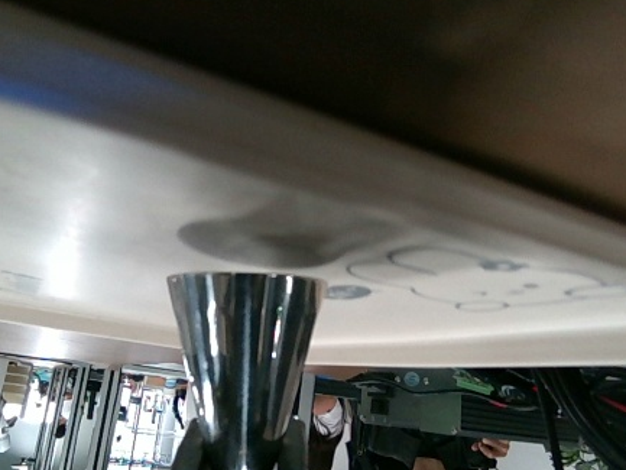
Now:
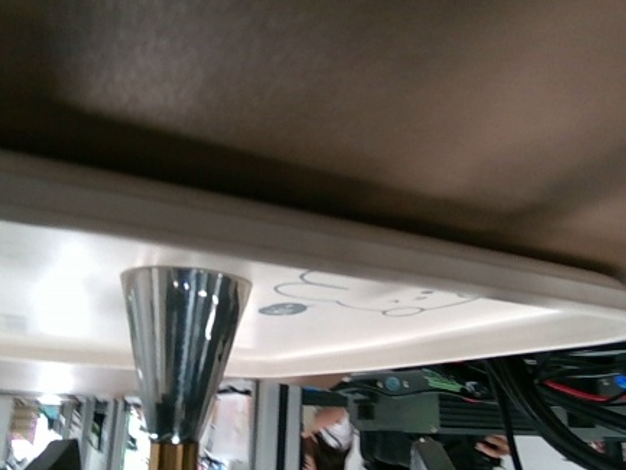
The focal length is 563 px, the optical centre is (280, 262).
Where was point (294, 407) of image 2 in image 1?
[307, 396]
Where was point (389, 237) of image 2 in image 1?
[562, 208]
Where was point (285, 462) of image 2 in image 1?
hidden
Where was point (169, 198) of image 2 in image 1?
[301, 118]
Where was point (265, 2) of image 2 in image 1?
out of view
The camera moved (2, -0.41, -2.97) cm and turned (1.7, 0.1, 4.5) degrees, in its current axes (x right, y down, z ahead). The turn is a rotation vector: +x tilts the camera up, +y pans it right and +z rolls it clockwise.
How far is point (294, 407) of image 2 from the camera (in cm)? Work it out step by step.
Match in image 1: (307, 396)
Lens distortion: small
Without the rotation = (307, 396) rotated by (-1.7, -0.1, -4.5) degrees = (317, 411)
Shift in x = 317 - 294 = 23 px
Pixels from centre = 317 - 280 = 37 px
Depth = (focal length · move right - pixels from centre · move ahead) / shift = (563 · 2 - 37 · (-2.97)) / 23 = (1126 - (-109.89)) / 23 = 1235.89 / 23 = 53.7 cm
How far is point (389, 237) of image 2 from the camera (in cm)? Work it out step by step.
Match in image 1: (562, 208)
Lens distortion: small
Without the rotation = (562, 208) rotated by (-1.7, -0.1, -4.5) degrees = (556, 203)
Shift in x = 556 - 389 = 167 px
Pixels from centre = 556 - 280 = 276 px
Depth = (focal length · move right - pixels from centre · move ahead) / shift = (563 · 2 - 276 · (-2.97)) / 167 = (1126 - (-819.72)) / 167 = 1945.72 / 167 = 11.7 cm
